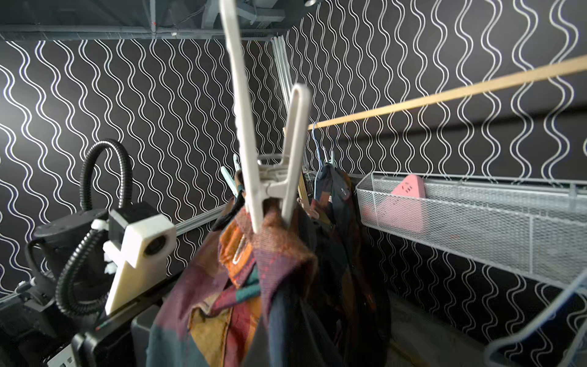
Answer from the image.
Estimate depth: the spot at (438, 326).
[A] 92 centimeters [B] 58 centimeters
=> B
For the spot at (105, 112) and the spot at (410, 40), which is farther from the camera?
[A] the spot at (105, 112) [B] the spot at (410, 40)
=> A
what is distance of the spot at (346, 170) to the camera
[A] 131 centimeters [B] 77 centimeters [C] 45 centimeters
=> B
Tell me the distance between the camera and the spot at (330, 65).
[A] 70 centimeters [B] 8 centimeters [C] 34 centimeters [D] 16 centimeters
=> A
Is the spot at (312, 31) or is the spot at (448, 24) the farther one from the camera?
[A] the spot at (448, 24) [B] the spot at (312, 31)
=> B
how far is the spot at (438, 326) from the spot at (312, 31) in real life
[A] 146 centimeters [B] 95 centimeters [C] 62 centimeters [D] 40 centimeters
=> B
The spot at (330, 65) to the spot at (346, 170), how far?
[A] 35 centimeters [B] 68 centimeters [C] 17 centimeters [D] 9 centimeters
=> A
